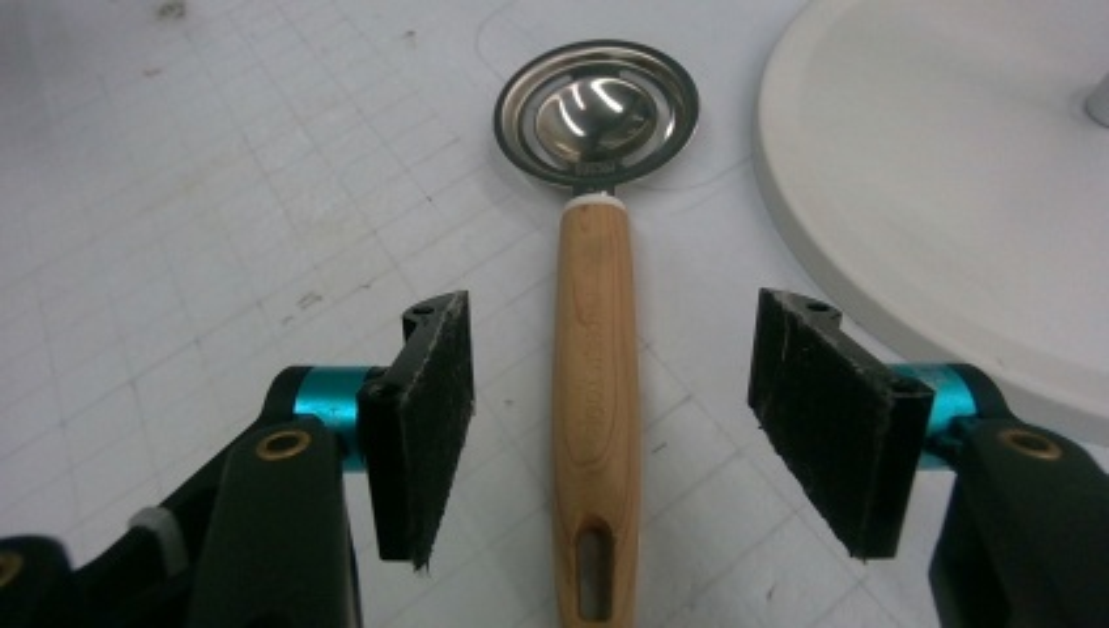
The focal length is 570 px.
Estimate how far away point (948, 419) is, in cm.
7.2
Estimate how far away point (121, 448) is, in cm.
17.7
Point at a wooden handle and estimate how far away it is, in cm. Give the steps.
Position in the image: (595, 388)
Edges: (553, 410), (636, 410)
Size in the image = 636 - 553 = 83 px
Actual size ≈ 2.1 cm
Distance from the camera = focal length · actual size / size in the image = 570 · 2.1 / 83 = 14.4 cm
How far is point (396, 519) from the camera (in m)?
0.071
